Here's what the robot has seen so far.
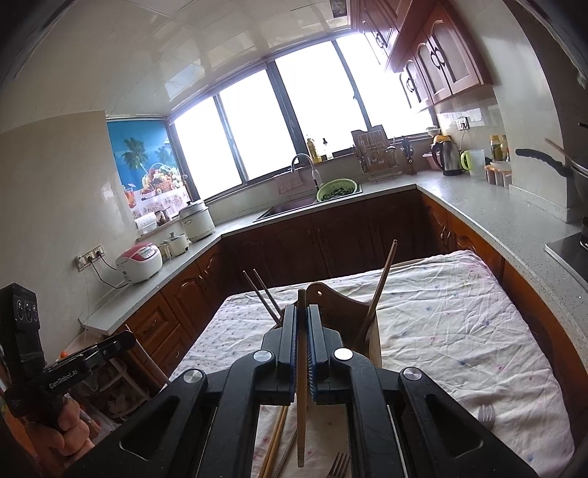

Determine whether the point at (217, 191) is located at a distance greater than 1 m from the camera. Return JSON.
{"result": true}

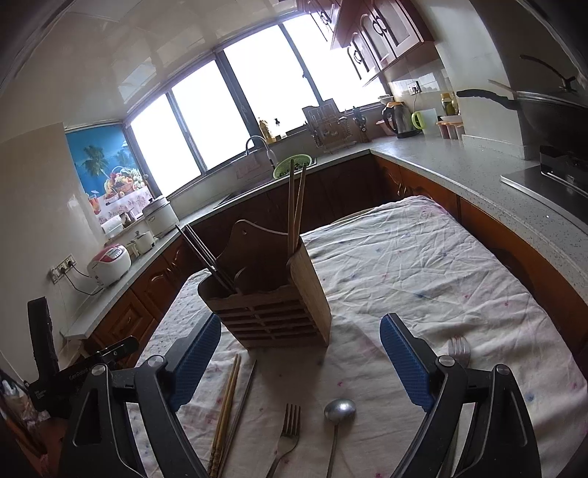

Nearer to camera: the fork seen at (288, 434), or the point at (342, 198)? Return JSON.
{"result": "fork seen at (288, 434)"}

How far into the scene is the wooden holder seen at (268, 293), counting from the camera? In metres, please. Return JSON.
{"result_m": 0.26}

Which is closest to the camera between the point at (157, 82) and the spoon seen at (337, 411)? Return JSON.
{"result": "spoon seen at (337, 411)"}

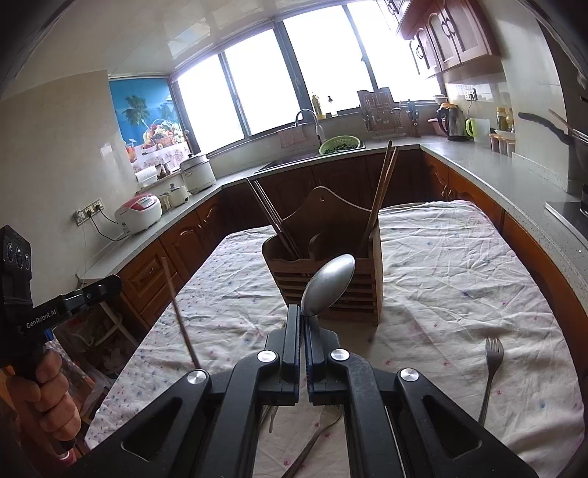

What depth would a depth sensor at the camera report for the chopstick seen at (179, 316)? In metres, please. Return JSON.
{"result_m": 0.43}

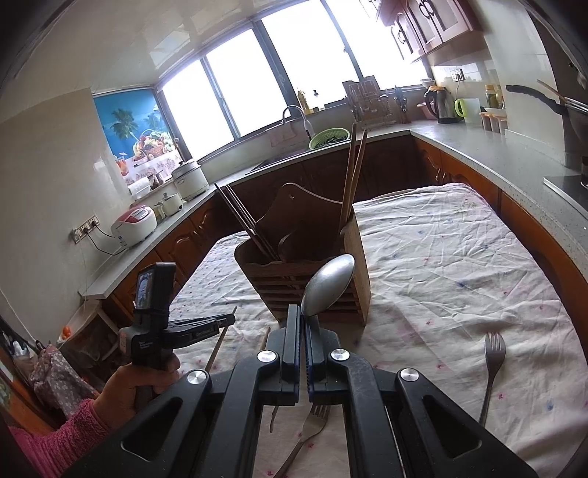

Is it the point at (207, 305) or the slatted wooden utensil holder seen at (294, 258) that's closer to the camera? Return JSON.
{"result": "slatted wooden utensil holder seen at (294, 258)"}

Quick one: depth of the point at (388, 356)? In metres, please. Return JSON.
{"result_m": 0.23}

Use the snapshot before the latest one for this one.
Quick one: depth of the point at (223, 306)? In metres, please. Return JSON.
{"result_m": 0.43}

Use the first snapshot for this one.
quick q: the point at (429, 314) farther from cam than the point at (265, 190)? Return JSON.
{"result": false}

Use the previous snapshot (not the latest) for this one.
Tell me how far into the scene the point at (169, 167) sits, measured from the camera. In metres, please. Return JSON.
{"result_m": 1.83}

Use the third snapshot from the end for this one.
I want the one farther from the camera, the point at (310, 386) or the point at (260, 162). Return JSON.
{"result": "point at (260, 162)"}

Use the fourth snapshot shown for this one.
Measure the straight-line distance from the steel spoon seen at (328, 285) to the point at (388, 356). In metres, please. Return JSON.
{"result_m": 0.19}

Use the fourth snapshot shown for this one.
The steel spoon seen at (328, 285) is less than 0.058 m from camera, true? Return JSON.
{"result": false}

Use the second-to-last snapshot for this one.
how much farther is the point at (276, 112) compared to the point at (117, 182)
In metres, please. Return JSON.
{"result_m": 0.65}

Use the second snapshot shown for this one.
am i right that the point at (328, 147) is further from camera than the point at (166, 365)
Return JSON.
{"result": true}

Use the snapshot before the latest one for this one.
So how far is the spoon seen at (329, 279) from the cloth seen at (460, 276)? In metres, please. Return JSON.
{"result_m": 0.33}

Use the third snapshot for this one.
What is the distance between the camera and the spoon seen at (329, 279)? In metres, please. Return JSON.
{"result_m": 0.11}

